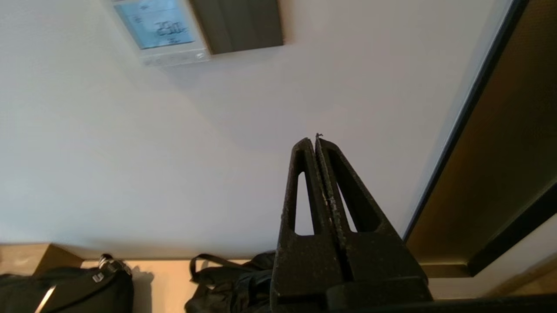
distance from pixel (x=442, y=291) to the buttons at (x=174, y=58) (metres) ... 1.348
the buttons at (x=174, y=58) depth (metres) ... 0.338
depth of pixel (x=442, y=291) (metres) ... 1.177
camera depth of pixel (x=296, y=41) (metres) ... 0.321
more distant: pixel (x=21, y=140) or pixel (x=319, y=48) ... pixel (x=21, y=140)
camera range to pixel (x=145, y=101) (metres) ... 0.402
